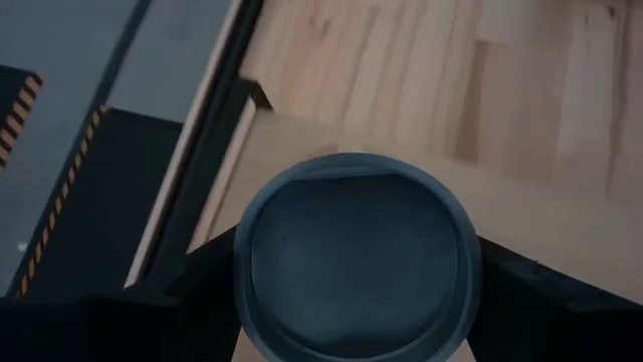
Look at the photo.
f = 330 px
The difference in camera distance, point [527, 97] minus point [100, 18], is -118.7 cm.
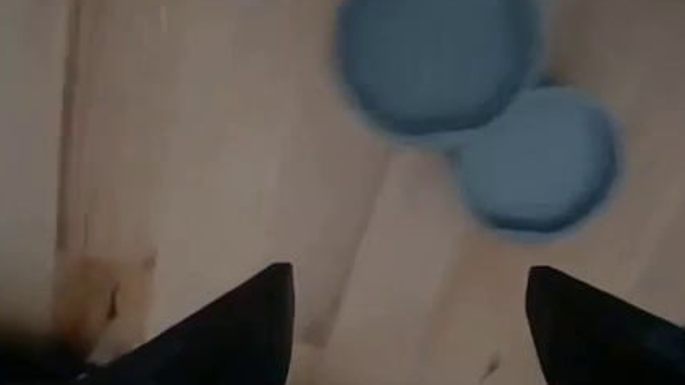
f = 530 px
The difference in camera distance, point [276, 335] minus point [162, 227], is -15.2 cm.
